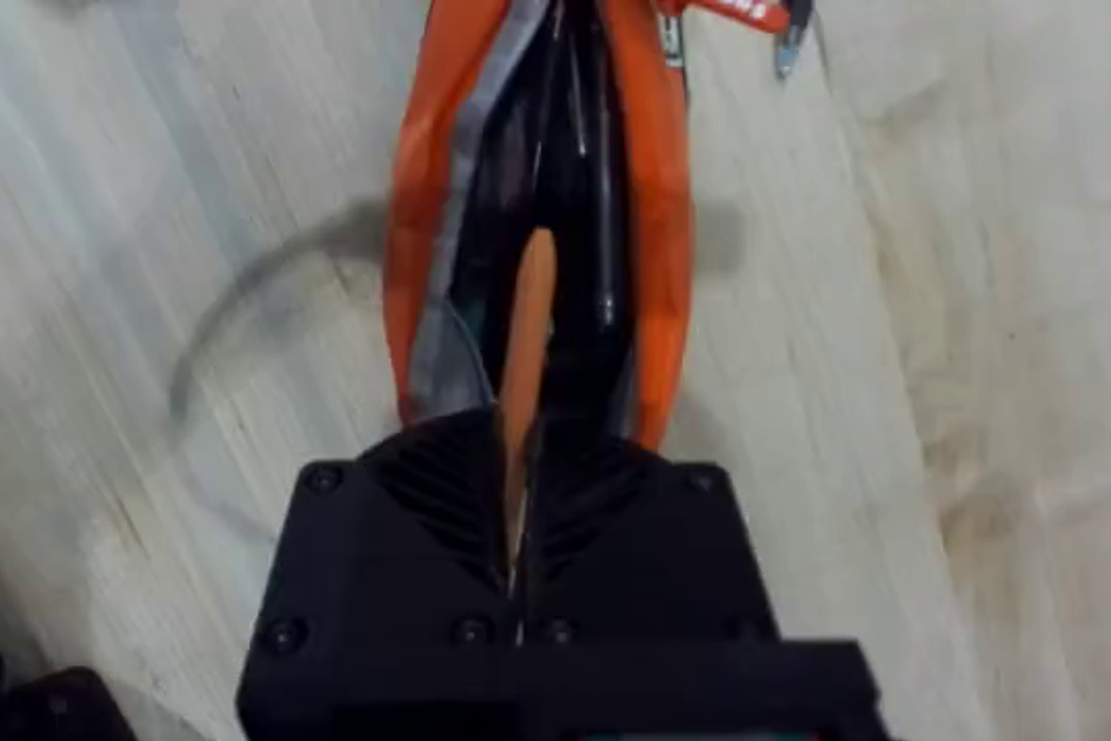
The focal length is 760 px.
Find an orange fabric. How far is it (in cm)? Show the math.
Pixel: (650, 82)
Edges: (633, 224), (691, 219)
Size in pixels = sqrt((691 - 633)**2 + (224 - 219)**2) = 58 px
True size ~ 1.7 cm
Distance from the camera = focal length * true size / size in pixels = 760 * 1.7 / 58 = 22.3 cm
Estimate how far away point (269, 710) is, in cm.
9.8
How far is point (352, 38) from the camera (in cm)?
28.6
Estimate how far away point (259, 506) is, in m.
0.327
